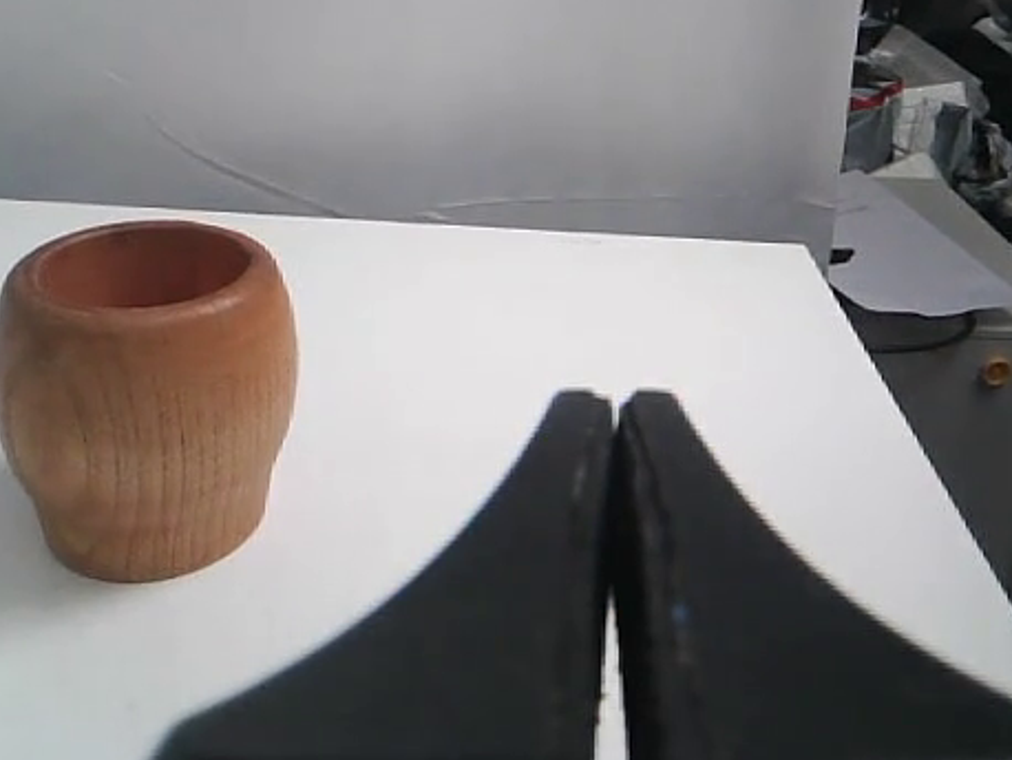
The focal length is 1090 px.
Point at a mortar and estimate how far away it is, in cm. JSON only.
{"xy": [144, 394], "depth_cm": 36.6}
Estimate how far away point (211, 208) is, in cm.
79.5
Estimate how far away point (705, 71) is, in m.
0.788
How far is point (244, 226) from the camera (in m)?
0.707
